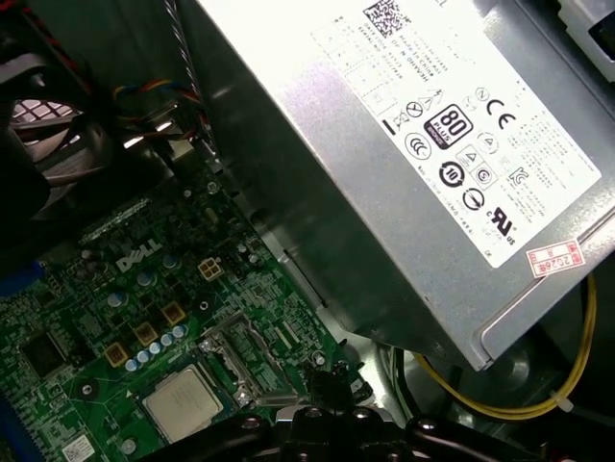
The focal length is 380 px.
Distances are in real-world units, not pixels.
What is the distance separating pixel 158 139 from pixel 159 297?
0.089 m

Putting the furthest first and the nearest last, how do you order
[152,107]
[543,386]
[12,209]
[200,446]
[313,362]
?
[543,386], [313,362], [152,107], [12,209], [200,446]

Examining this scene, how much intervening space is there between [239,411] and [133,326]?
7.7cm

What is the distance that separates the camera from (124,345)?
0.682 ft

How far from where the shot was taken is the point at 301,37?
99 mm

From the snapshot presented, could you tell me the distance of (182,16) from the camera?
0.117 m

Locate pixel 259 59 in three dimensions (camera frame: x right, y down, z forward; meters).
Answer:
(-0.012, -0.045, 0.097)

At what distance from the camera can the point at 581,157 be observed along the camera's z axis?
0.103 m

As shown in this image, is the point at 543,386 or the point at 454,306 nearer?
the point at 454,306

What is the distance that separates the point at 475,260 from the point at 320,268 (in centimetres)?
9.2

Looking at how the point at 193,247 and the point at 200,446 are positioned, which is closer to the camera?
the point at 200,446

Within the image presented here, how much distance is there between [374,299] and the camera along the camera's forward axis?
0.130m

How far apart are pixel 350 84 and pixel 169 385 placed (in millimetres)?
182

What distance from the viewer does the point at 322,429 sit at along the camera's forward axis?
0.324 feet

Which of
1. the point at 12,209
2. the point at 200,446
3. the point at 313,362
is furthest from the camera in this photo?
the point at 313,362

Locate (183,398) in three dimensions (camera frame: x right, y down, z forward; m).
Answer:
(-0.068, 0.089, 0.205)

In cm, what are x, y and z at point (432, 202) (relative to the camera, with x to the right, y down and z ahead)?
(3.1, -0.8, 9.5)

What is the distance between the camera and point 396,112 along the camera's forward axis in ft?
0.323

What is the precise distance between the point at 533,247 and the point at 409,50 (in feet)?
0.201

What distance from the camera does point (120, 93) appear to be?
0.506ft

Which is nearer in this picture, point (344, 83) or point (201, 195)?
point (344, 83)

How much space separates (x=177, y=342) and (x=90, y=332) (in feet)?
0.158

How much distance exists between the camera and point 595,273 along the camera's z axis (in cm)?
17.5
